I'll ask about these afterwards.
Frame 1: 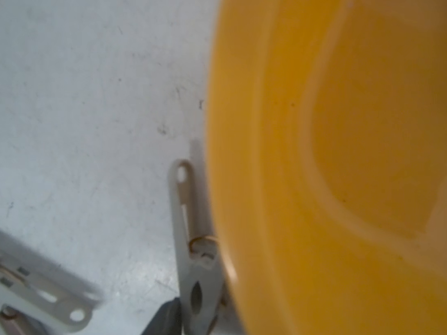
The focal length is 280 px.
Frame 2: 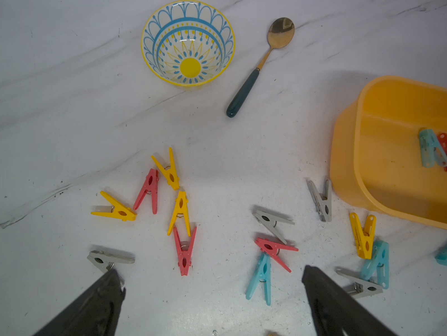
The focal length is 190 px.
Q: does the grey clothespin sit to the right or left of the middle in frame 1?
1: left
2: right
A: 1
